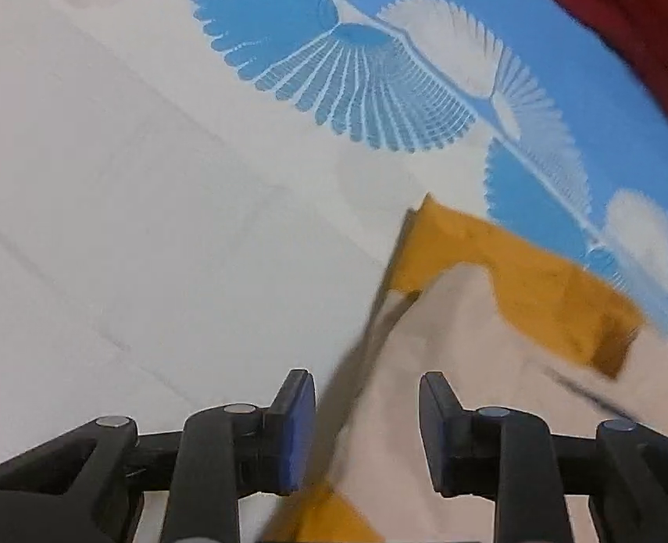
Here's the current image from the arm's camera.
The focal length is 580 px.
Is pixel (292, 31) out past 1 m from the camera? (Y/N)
N
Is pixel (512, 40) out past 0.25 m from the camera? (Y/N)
Y
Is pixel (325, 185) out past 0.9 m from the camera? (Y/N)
N
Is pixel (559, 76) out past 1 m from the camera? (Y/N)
N
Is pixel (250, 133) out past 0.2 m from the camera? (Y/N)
Y
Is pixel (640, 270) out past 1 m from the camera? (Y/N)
N
